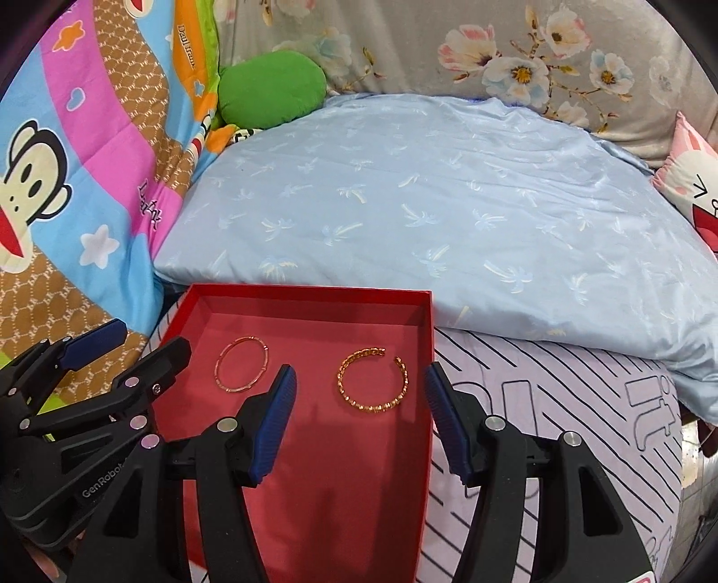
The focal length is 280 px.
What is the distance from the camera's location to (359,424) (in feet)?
0.664

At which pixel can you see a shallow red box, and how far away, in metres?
(314, 292), 0.236 metres

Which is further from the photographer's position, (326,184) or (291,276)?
(326,184)

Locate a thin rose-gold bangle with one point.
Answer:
(242, 364)

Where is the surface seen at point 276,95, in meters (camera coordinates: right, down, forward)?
(-0.238, -0.585, 0.602)

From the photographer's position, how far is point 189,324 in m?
0.250

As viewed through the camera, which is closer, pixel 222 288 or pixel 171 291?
pixel 222 288

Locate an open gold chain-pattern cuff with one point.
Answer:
(374, 381)

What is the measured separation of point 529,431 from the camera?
17.7cm

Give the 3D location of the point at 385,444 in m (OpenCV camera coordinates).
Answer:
(0.019, 0.107, 0.190)

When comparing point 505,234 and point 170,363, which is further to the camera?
point 505,234

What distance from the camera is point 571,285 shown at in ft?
0.732

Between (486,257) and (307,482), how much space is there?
0.848ft

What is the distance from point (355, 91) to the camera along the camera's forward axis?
72.9 centimetres

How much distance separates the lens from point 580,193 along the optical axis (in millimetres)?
340

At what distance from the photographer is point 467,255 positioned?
0.853 feet

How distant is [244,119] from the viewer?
600 millimetres

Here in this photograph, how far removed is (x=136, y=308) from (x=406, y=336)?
342 millimetres

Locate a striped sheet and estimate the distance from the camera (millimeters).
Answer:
(561,404), 185 millimeters

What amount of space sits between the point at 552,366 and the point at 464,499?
0.143 m

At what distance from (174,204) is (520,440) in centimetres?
49.8
